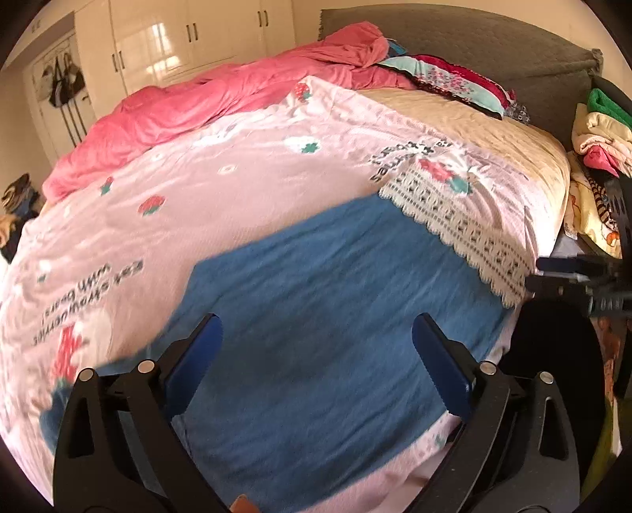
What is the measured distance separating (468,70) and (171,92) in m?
1.614

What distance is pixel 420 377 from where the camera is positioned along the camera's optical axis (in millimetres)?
152

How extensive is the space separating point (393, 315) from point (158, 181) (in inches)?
18.65

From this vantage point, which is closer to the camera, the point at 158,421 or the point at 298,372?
the point at 158,421

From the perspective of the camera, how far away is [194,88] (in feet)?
2.120

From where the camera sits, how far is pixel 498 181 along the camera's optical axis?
316 mm

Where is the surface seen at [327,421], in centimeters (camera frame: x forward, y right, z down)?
(13.5, 0.8, 11.5)

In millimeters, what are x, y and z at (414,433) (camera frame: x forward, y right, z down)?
(125, 70, 128)

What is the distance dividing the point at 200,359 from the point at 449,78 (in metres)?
1.219

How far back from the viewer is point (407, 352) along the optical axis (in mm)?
164

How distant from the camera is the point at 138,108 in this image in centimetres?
55.6

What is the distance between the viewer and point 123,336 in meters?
0.187

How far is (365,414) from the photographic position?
13.7 centimetres

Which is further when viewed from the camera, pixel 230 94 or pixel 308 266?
pixel 230 94

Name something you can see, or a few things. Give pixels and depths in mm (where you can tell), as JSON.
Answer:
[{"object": "grey headboard", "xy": [494, 43]}, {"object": "blue pants", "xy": [316, 312], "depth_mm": 191}, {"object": "white lace hem", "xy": [462, 229]}, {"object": "crumpled pink duvet", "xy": [205, 103], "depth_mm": 625}, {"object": "pink printed sheet", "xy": [244, 182], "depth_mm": 361}]

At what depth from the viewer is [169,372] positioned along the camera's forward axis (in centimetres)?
6.3

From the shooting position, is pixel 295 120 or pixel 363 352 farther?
pixel 295 120

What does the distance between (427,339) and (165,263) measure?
285mm
